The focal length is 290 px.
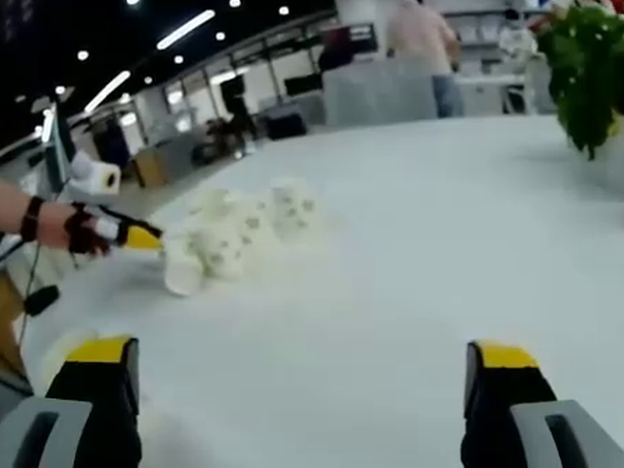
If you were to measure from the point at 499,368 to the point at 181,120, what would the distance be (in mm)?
5744

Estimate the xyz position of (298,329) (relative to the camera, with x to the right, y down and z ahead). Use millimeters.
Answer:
(-12, 93, 277)

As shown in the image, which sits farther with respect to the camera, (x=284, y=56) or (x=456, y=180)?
(x=284, y=56)

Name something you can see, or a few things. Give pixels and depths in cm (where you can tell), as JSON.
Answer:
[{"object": "leafy potted plant", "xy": [620, 70]}, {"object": "big white table", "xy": [422, 291], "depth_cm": 27.8}]

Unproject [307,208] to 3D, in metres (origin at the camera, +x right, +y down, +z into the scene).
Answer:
(-0.007, -0.036, 0.413)

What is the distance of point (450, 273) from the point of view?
0.287m

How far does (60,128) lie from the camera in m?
0.511

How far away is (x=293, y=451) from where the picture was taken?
165mm

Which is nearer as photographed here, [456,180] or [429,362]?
[429,362]

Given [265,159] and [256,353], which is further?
[265,159]

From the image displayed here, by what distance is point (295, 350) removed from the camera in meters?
0.254

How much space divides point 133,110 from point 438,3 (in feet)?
18.959

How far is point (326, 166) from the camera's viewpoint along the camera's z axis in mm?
740

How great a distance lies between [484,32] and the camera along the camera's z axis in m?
3.227

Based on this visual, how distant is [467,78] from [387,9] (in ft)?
8.782

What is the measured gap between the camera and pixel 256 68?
5001mm

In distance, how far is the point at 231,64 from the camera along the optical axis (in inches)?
192.00

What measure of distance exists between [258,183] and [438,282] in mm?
570
